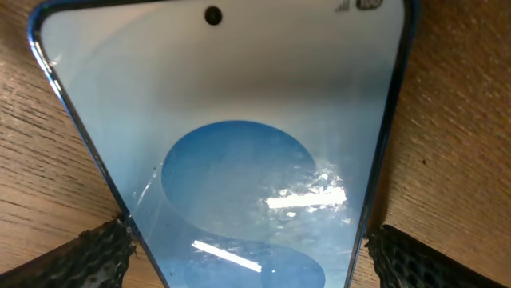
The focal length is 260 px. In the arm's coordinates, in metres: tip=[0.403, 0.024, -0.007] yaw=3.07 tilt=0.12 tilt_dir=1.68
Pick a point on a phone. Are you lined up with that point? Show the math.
Phone: pixel (227, 95)
Where the gripper would land: (253, 236)
Gap right in the picture ≈ -0.007 m
Gap up in the picture ≈ 0.055 m
Picture right, in the arm's axes = (cos(yaw), sin(yaw)) = (cos(3.07), sin(3.07)) = (-0.997, 0.072)
Picture up, in the arm's axes = (-sin(yaw), cos(yaw)) = (-0.072, -0.997)
Move = gap right * picture right + gap up * picture up = -0.007 * (-0.997, 0.072) + 0.055 * (-0.072, -0.997) = (0.003, -0.055) m
Goal = tip + move = (0.403, 0.024) + (0.003, -0.055) = (0.406, -0.031) m
Length of the move = sqrt(0.003^2 + (-0.055)^2) = 0.055 m
Lined up (within 0.02 m)? 0.055 >= 0.02, so no
